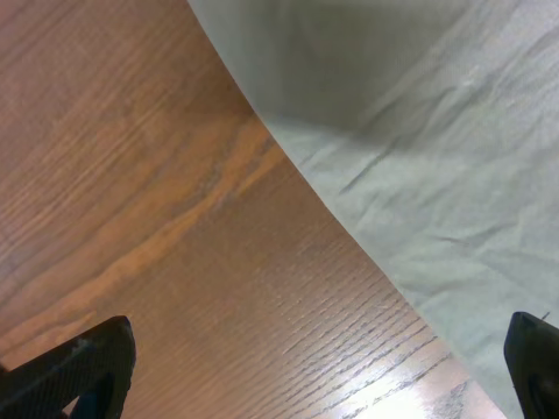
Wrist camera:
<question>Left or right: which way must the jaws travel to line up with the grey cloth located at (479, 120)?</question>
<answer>right</answer>
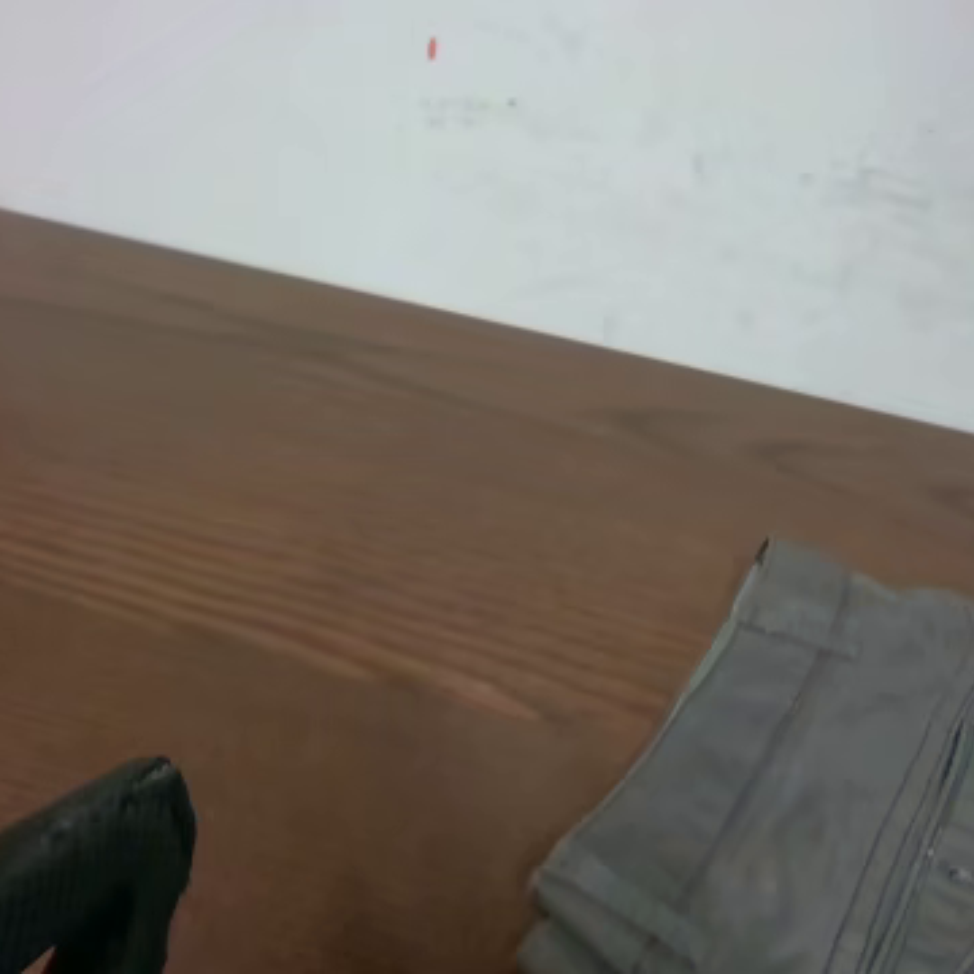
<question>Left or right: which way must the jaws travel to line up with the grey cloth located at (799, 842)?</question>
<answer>right</answer>
